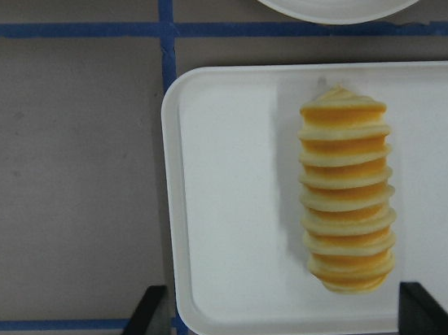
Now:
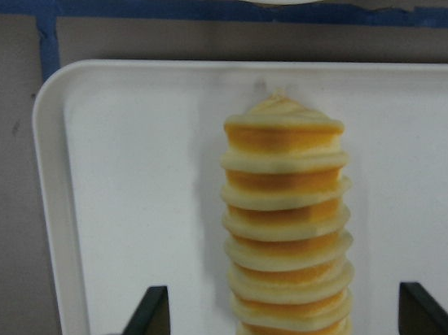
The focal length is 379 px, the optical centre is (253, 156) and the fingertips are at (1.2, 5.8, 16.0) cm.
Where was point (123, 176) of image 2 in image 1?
[220, 153]
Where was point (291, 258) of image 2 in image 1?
[354, 200]
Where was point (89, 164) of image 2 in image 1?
[196, 144]
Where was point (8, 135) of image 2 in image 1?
[135, 126]
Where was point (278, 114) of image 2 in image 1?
[341, 99]
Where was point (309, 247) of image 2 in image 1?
[366, 192]
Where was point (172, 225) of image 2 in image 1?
[255, 189]
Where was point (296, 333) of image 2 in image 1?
[359, 257]
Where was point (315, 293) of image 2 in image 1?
[372, 226]
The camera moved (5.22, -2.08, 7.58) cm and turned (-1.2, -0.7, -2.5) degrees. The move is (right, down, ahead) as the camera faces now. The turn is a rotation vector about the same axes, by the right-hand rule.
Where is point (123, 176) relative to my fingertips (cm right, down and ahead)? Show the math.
Same point in image 1: (220, 153)
Lens distortion: small
Corrected for the turn = (220, 153) rotated by (1.2, 0.7, 2.5) degrees = (225, 144)
Parallax in x = 225 - 123 = 102 px
Pixels from centre = 225 - 253 = -28 px
Depth = (focal length * move right - pixels from centre * move ahead) / parallax = (379 * 5.22 - (-28) * 7.58) / 102 = (1978.38 - (-212.24)) / 102 = 2190.62 / 102 = 21.5 cm
Right of the camera = (x - centre x) * depth / focal length = (123 - 253) * 21.5 / 379 = -7.4 cm
Down from the camera = (y - centre y) * depth / focal length = (176 - 156) * 21.5 / 379 = 1.1 cm
Offset = (right, down, depth) - fingertips = (-7.4, 1.1, 21.5) - (1.2, 5.8, 16.0) = (-8.6, -4.7, 5.5) cm
Between the fingers? no
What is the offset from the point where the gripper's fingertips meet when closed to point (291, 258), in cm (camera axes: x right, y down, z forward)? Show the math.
Same point in image 1: (354, 200)
Lens distortion: small
Corrected for the turn = (354, 200) rotated by (1.2, 0.7, 2.5) degrees = (357, 197)
Parallax in x = 357 - 291 = 66 px
Pixels from centre = 357 - 253 = 104 px
Depth = (focal length * move right - pixels from centre * move ahead) / parallax = (379 * 5.22 - 104 * 7.58) / 66 = (1978.38 - 788.32) / 66 = 1190.06 / 66 = 18.0 cm
Right of the camera = (x - centre x) * depth / focal length = (291 - 253) * 18.0 / 379 = 1.8 cm
Down from the camera = (y - centre y) * depth / focal length = (258 - 156) * 18.0 / 379 = 4.8 cm
Offset = (right, down, depth) - fingertips = (1.8, 4.8, 18.0) - (1.2, 5.8, 16.0) = (0.6, -1.0, 2.0) cm
Between the fingers? no
